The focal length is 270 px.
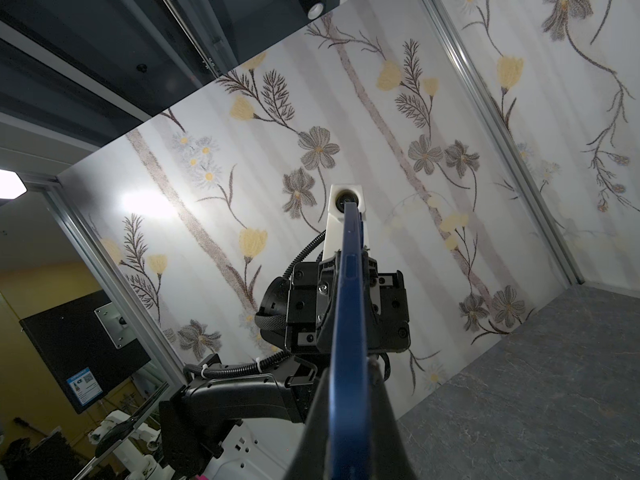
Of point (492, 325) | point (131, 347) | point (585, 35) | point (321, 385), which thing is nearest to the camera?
point (321, 385)

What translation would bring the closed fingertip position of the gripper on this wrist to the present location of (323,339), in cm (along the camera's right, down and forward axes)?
(-0.6, 2.0, 10.5)

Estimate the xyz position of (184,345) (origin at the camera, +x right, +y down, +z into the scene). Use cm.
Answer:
(-33.3, 24.7, 73.5)

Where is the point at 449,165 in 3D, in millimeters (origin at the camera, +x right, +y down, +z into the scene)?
(363, -194, 714)

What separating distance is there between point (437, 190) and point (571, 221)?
1.168ft

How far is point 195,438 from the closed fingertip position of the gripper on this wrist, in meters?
0.38

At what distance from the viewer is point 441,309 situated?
74.3 centimetres

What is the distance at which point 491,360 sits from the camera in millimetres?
664

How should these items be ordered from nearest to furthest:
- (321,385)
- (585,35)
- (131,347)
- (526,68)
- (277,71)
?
1. (321,385)
2. (585,35)
3. (526,68)
4. (277,71)
5. (131,347)

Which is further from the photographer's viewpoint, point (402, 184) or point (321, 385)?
point (402, 184)

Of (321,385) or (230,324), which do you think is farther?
(230,324)

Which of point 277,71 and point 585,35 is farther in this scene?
point 277,71

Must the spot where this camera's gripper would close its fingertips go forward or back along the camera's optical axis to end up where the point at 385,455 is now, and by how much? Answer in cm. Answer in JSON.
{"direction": "back", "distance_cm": 3.4}

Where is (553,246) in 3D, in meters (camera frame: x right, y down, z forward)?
(0.673, 0.017, 0.709)

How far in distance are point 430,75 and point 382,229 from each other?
415 millimetres

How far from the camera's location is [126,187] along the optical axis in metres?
0.71

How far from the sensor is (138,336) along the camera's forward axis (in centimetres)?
70.8

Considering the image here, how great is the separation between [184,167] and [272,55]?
34.6 cm

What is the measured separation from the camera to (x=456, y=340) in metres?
0.74

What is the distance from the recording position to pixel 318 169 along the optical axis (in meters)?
0.71

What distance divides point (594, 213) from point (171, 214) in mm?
1029

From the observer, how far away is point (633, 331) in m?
0.49

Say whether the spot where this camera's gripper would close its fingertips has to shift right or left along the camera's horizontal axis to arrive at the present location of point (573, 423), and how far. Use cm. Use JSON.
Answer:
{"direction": "right", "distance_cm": 43.4}

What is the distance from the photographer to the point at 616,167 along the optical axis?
0.48 metres

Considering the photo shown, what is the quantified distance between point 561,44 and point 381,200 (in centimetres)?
47.0

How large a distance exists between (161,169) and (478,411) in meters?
0.91

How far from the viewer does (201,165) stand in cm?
71.0
